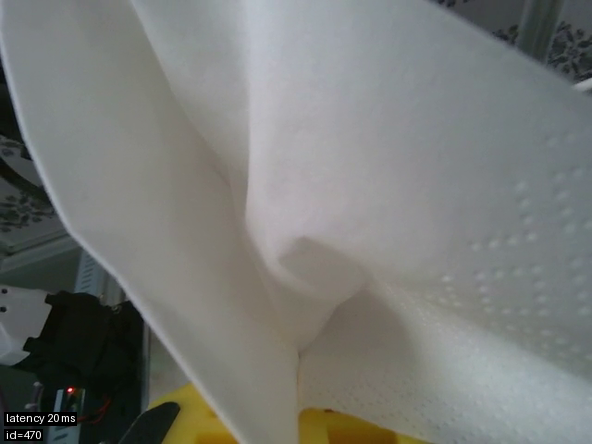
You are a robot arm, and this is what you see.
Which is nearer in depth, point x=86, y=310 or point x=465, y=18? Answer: point x=86, y=310
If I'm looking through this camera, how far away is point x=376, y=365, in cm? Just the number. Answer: 7.0
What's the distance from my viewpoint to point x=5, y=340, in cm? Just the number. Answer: 33.0
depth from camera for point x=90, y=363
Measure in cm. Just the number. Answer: 37.9
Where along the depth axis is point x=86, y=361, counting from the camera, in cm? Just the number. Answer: 37.6
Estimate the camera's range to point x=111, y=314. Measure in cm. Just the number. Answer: 42.0
